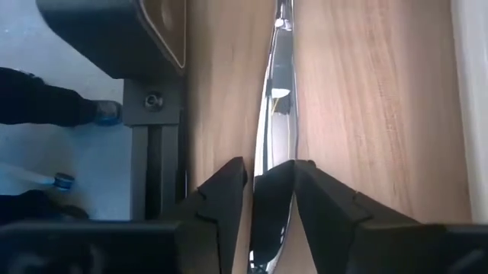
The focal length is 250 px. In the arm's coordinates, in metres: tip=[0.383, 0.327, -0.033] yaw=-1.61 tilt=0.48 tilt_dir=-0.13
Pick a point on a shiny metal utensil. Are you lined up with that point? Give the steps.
Shiny metal utensil: at (277, 141)
Spot straight below the gripper: (268, 179)
Gap right in the image ≈ 0.002 m
Gap up in the image ≈ 0.015 m
Image right, in the arm's axes = (cos(yaw), sin(yaw)) = (cos(-1.61), sin(-1.61)) = (-0.039, -0.999)
Image up, in the arm's axes = (-sin(yaw), cos(yaw)) = (0.999, -0.039)
Move = gap right · image right + gap up · image up = 0.002 · (-0.039, -0.999) + 0.015 · (0.999, -0.039) = (0.015, -0.003) m
Goal = tip + move = (0.383, 0.327) + (0.015, -0.003) = (0.398, 0.324) m
Length of the move = √(0.015² + (-0.003)²) = 0.015 m
Lined up (within 0.02 m)? 0.015 < 0.02, so yes
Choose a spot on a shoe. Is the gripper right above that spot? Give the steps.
Shoe: at (109, 107)
Spot straight below the gripper: (268, 179)
Gap right in the image ≈ -0.069 m
Gap up in the image ≈ 0.030 m
Image right, in the arm's axes = (cos(yaw), sin(yaw)) = (cos(-1.61), sin(-1.61)) = (-0.039, -0.999)
Image up, in the arm's axes = (-sin(yaw), cos(yaw)) = (0.999, -0.039)
Move = gap right · image right + gap up · image up = -0.069 · (-0.039, -0.999) + 0.030 · (0.999, -0.039) = (0.033, 0.068) m
Goal = tip + move = (0.383, 0.327) + (0.033, 0.068) = (0.416, 0.395) m
Length of the move = √(0.033² + 0.068²) = 0.076 m
Lined up (within 0.02 m)? 0.076 ≥ 0.02, so no
